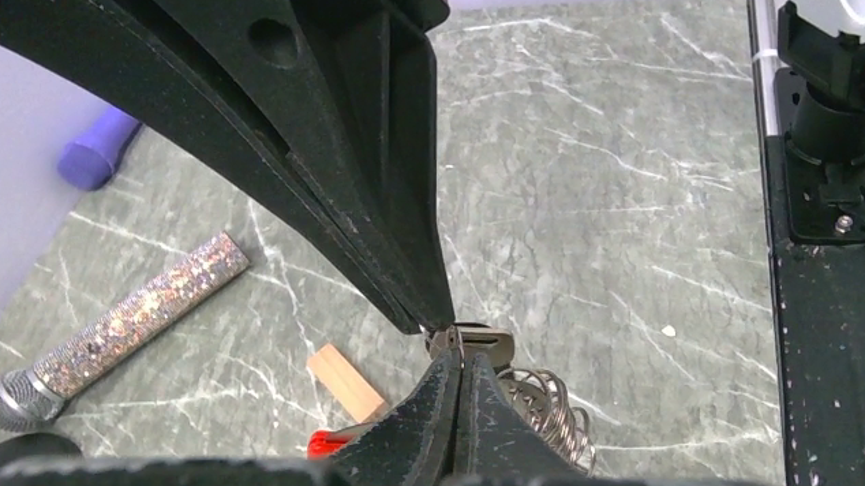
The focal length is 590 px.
Is the glittery tube's width bigger than 5 centimeters?
no
